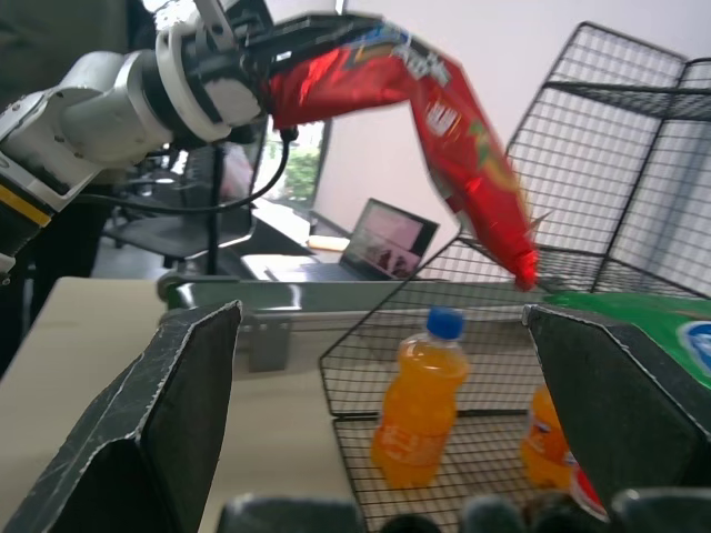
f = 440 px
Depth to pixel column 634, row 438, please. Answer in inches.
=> 2.7in
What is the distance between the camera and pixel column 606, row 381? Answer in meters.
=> 0.075m
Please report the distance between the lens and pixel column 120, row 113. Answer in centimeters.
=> 26.3cm
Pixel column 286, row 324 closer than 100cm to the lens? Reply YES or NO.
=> YES
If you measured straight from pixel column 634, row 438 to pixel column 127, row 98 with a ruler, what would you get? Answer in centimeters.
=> 28.8cm
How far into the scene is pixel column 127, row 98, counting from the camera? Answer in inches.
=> 10.1in
